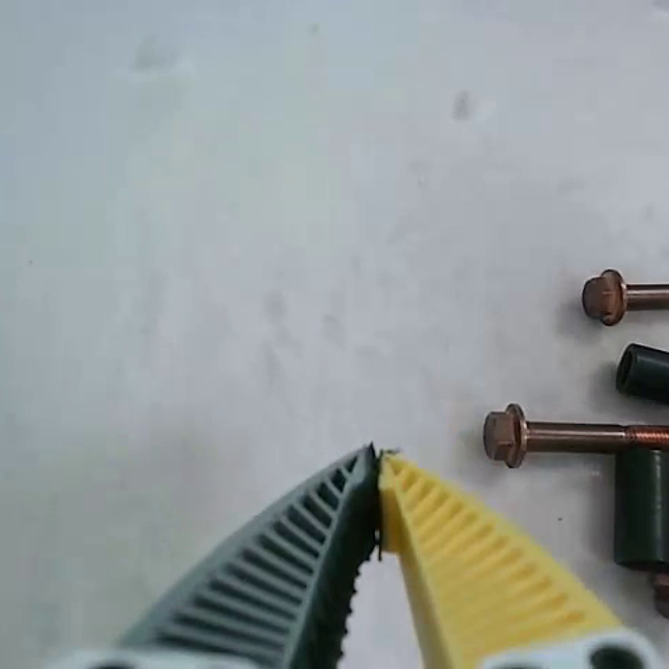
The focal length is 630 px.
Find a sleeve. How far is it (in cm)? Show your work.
Pixel: (644, 506)
Endpoints: (646, 449), (646, 570)
Span in pixels = 570 - 449 = 121 px
Real span ≈ 3.8 cm
Depth = focal length × real span / span in pixels = 630 × 3.8 / 121 = 19.8 cm
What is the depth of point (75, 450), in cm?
21.1
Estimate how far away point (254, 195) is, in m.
0.27
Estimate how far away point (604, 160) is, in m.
0.28
